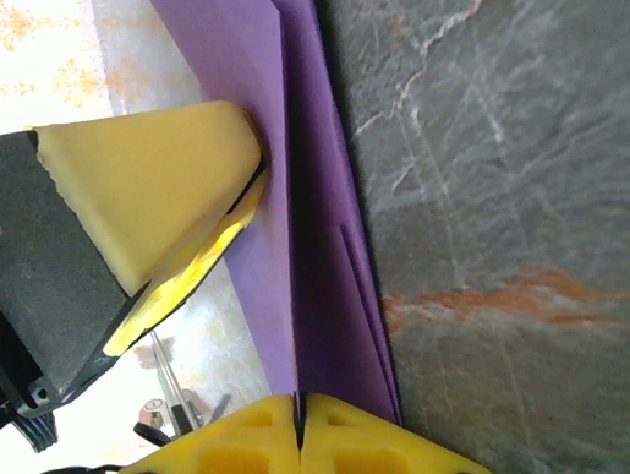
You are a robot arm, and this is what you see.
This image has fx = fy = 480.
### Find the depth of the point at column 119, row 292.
roughly 3.5in

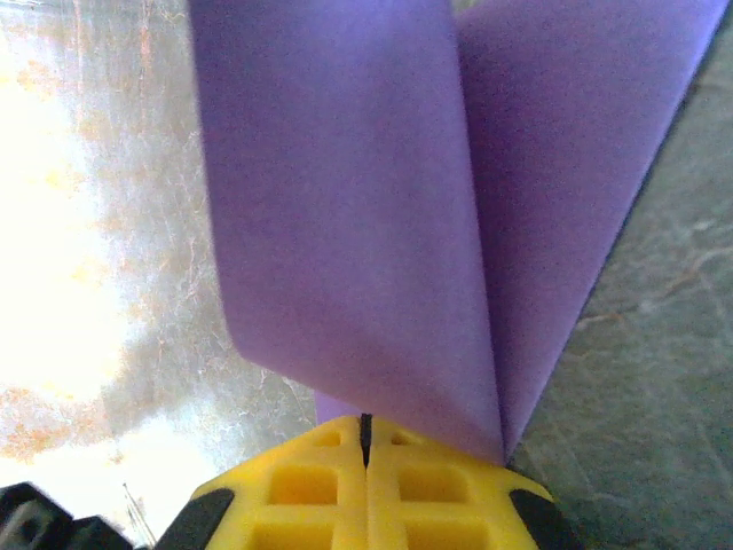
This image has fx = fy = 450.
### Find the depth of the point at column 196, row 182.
roughly 5.9in

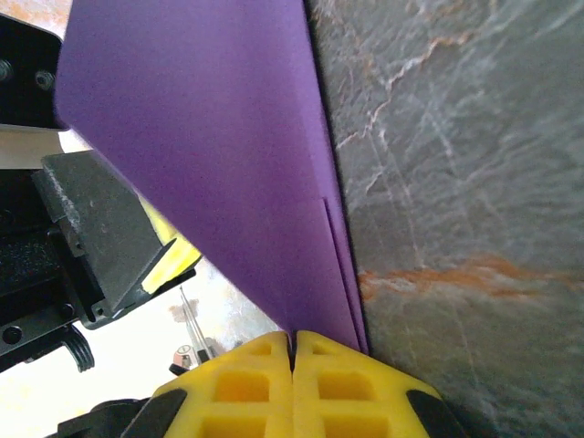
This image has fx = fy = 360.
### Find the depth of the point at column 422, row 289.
roughly 2.4in

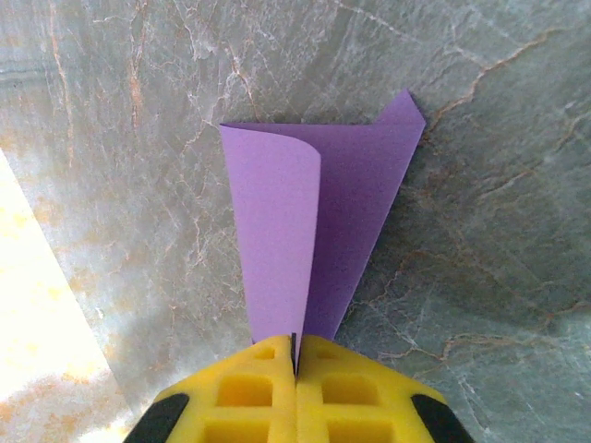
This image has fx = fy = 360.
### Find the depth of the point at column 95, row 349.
roughly 25.1in

